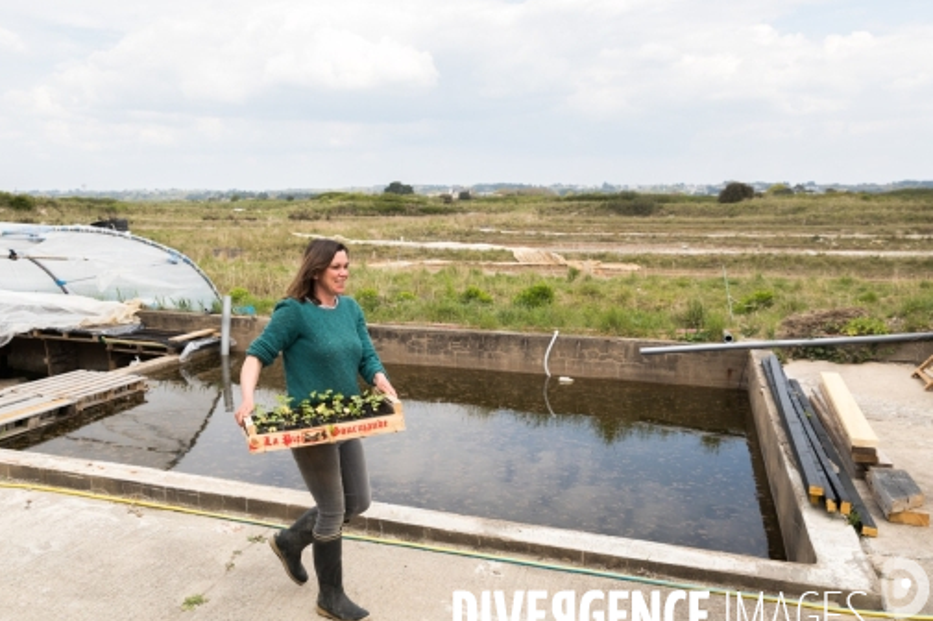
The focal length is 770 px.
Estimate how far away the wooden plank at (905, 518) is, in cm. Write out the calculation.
Opposite edges: (885, 515), (929, 520)
Actual span ≈ 25.5 cm
Span in the image = sqrt((929 - 885)^2 + (520 - 515)^2) = 44 px
Depth = focal length * actual span / span in the image = 770 * 25.5 / 44 = 446.2 cm
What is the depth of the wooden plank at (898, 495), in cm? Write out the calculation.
Opposite edges: (870, 491), (921, 491)
Actual span ≈ 30.7 cm
Span in the image = 921 - 870 = 51 px
Depth = focal length * actual span / span in the image = 770 * 30.7 / 51 = 463.5 cm
